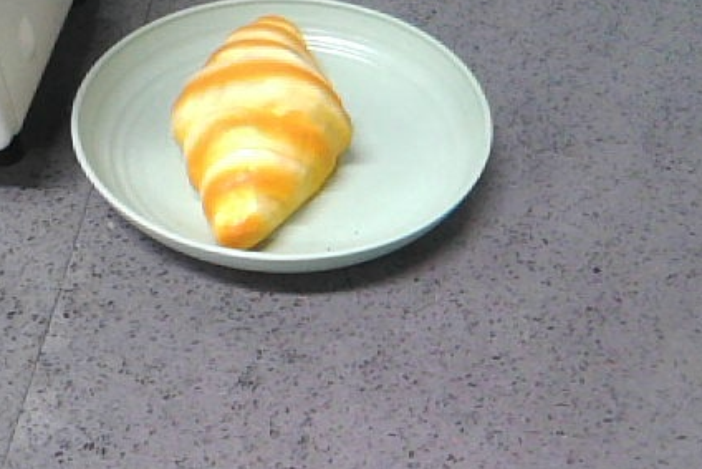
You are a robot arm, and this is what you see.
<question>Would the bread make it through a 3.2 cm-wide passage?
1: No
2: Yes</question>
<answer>1: No</answer>
